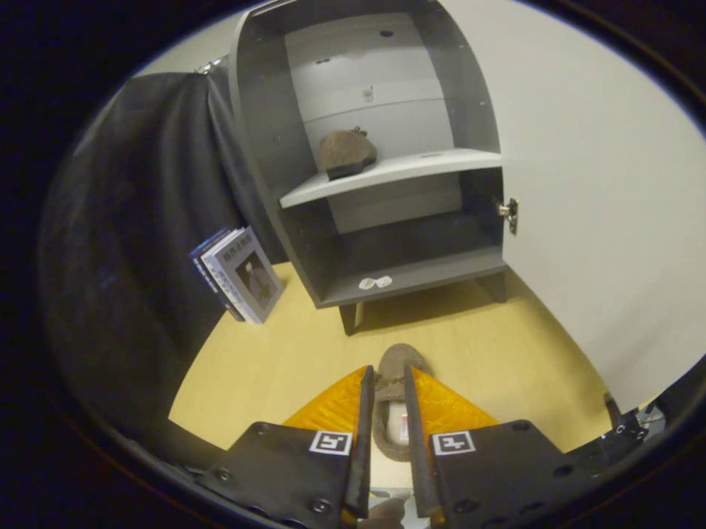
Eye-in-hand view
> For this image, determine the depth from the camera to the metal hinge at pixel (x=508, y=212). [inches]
roughly 12.2 inches
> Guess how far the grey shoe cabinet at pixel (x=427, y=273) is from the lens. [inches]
roughly 16.7 inches
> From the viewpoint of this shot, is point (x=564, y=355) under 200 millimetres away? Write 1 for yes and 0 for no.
0
